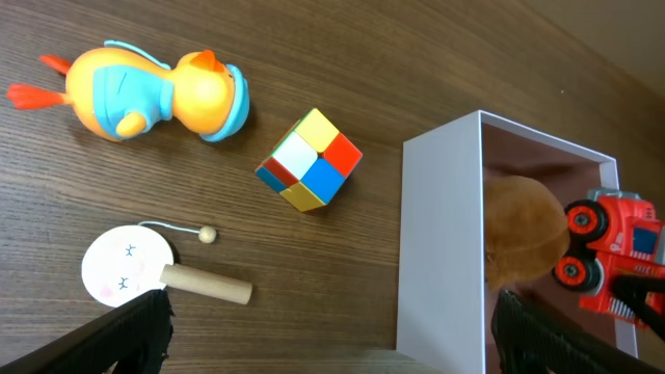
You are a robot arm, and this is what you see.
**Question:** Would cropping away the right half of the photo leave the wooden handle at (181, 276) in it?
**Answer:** Yes.

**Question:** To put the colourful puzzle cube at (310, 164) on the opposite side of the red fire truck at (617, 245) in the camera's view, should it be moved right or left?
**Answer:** Right.

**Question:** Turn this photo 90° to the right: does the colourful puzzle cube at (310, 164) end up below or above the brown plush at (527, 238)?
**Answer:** Above.

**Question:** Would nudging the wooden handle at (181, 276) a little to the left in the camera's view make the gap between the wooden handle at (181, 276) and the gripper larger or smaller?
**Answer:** Larger.

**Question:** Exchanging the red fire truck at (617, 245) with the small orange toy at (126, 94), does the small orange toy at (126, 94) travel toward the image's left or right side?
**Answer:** Right.

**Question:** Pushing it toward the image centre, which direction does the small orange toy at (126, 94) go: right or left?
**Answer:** Right.

